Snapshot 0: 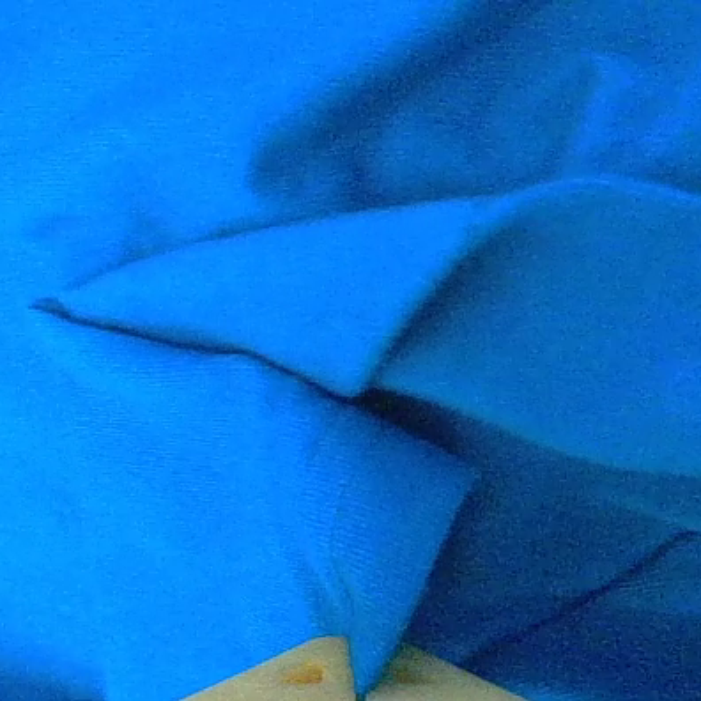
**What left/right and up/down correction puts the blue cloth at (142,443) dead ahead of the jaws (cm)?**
left by 3.5; up by 2.0

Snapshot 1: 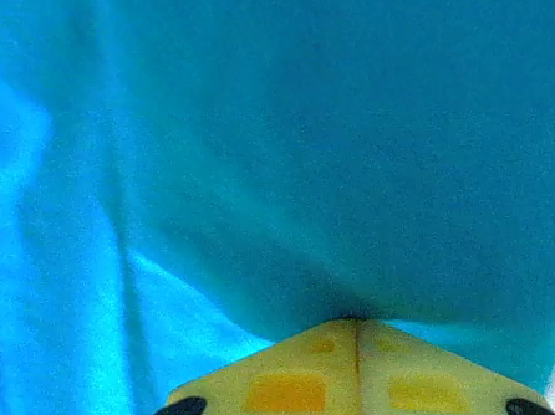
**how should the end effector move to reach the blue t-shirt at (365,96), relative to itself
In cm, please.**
right by 0.1; up by 4.8; forward by 0.6

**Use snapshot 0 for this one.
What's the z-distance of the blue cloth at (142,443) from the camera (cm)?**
11.1

